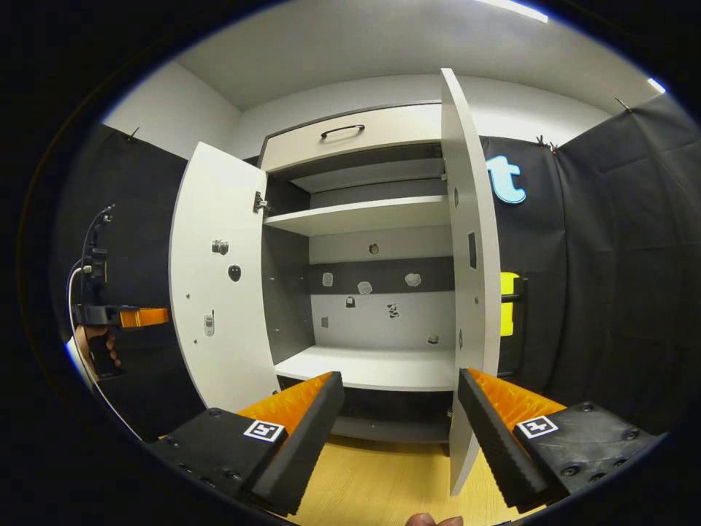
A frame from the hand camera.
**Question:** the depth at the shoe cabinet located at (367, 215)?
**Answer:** 60.4 cm.

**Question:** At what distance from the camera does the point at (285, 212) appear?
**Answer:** 74.5 cm.

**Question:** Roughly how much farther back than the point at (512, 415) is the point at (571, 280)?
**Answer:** 72.2 cm.

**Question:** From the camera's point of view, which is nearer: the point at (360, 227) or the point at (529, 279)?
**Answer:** The point at (360, 227).

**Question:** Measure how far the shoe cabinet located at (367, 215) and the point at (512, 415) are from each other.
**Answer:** 58.4 cm.

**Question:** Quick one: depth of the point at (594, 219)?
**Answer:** 61.9 cm.

